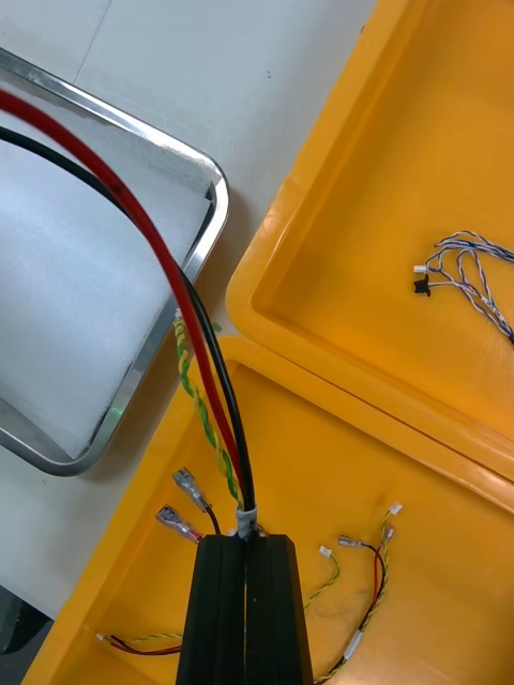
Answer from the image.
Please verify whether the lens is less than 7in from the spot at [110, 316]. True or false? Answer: False.
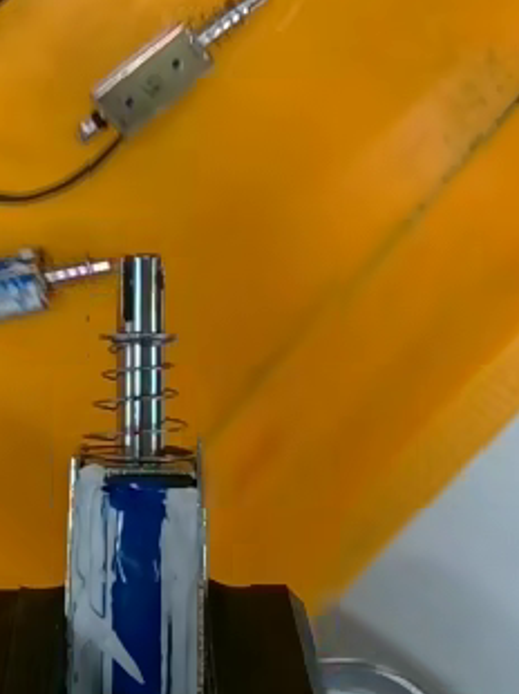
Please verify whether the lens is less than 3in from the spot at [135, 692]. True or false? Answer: False.
